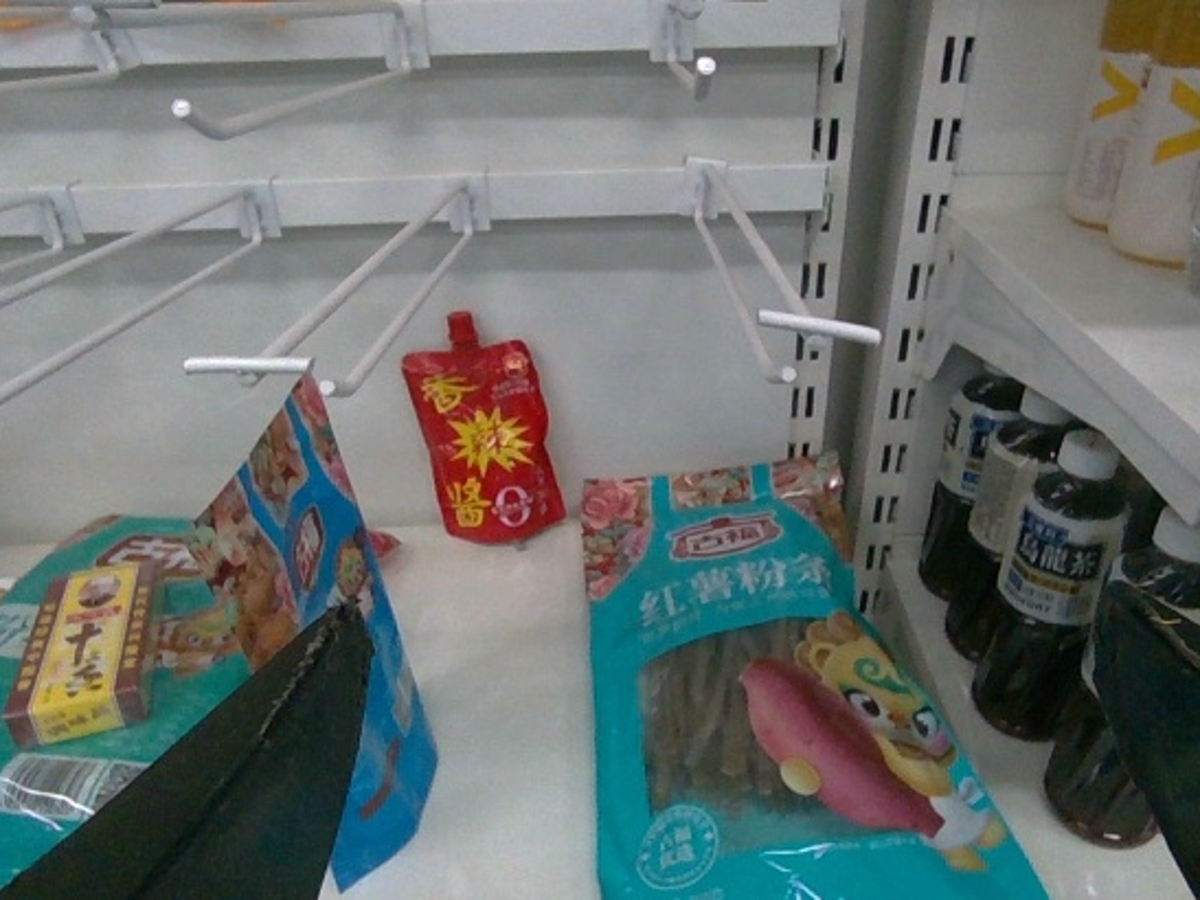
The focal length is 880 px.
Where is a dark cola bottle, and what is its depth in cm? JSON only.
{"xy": [990, 398], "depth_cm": 61.2}
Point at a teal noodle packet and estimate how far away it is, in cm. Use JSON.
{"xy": [790, 795], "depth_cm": 41.8}
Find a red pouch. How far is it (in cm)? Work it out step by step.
Location: (483, 415)
Edges: (454, 312), (516, 541)
Size in the image = sqrt((516 - 454)**2 + (541 - 312)**2) = 237 px
Actual size ~ 17.8 cm
Distance = focal length * actual size / size in the image = 880 * 17.8 / 237 = 66.1 cm
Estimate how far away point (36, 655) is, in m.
0.459
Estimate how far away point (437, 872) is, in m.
0.432
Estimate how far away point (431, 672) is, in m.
0.554
